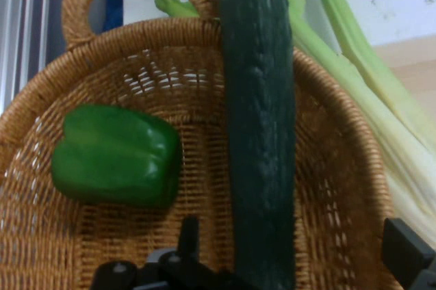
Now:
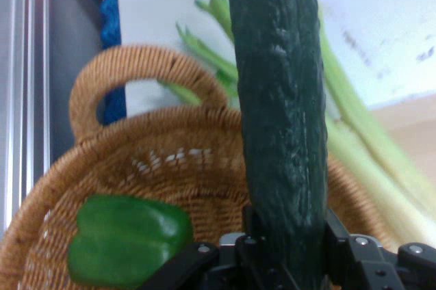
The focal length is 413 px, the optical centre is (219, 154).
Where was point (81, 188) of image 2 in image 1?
[70, 100]
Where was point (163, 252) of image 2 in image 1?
[149, 162]
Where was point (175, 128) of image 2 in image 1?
[170, 43]
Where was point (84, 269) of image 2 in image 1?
[67, 174]
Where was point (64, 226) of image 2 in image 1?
[51, 139]
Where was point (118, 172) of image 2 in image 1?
[109, 89]
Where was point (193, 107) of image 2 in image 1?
[189, 18]
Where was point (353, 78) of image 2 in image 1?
[358, 16]
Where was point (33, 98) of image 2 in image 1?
[29, 24]
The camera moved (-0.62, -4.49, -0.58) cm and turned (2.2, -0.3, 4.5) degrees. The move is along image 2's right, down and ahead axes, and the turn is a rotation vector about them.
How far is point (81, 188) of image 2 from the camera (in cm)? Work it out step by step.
Match in image 1: (70, 100)
Lens distortion: small
Without the rotation = (70, 100) rotated by (-2.2, 0.3, -4.5) degrees = (70, 128)
Parallax in y = 128 - 188 = -60 px
Pixels from centre = 128 - 154 = -26 px
Depth = (focal length * move down - pixels from centre * move ahead) / parallax = (413 * (-4.49) - (-26) * (-0.58)) / (-60) = (-1854.37 - 15.08) / (-60) = -1869.45 / (-60) = 31.2 cm
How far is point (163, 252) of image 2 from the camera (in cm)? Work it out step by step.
Match in image 1: (149, 162)
Lens distortion: small
Without the rotation = (149, 162) rotated by (-2.2, 0.3, -4.5) degrees = (153, 183)
Parallax in y = 183 - 252 = -69 px
Pixels from centre = 183 - 154 = 29 px
Depth = (focal length * move down - pixels from centre * move ahead) / parallax = (413 * (-4.49) - 29 * (-0.58)) / (-69) = (-1854.37 - (-16.82)) / (-69) = -1837.55 / (-69) = 26.6 cm
